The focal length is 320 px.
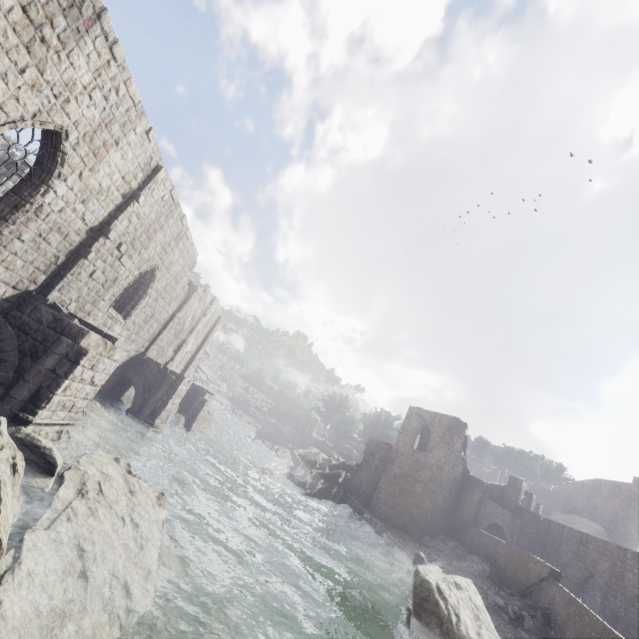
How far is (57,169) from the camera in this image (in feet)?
30.2

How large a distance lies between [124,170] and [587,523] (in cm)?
7078

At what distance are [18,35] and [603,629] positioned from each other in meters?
31.4

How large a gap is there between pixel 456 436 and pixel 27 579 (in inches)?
1257

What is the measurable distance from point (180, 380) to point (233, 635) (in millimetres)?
13313

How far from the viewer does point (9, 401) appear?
29.8 ft

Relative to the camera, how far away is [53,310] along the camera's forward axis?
1041cm

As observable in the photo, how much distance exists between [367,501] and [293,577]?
20.7m

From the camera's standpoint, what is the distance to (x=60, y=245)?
1057cm

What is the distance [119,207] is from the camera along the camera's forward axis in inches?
474

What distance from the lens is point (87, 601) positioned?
20.2 feet

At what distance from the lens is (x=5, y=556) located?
5.82 metres

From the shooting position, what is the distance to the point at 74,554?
6789 mm

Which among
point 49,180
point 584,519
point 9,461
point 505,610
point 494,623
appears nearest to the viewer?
point 9,461

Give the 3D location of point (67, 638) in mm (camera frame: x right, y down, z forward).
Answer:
(-4269, 5402, 5410)

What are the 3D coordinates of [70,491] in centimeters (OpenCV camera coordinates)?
(-654, 452, 838)

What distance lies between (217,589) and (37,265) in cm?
1187

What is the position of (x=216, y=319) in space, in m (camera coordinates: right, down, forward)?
(-9.97, -0.05, 30.81)

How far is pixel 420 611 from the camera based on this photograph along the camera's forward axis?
1295 centimetres

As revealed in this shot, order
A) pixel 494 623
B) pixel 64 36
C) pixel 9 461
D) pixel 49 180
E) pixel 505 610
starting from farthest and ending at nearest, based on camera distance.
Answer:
pixel 505 610, pixel 494 623, pixel 49 180, pixel 64 36, pixel 9 461

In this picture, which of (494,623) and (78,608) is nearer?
(78,608)

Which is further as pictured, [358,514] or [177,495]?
[358,514]

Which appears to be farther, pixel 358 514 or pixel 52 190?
pixel 358 514
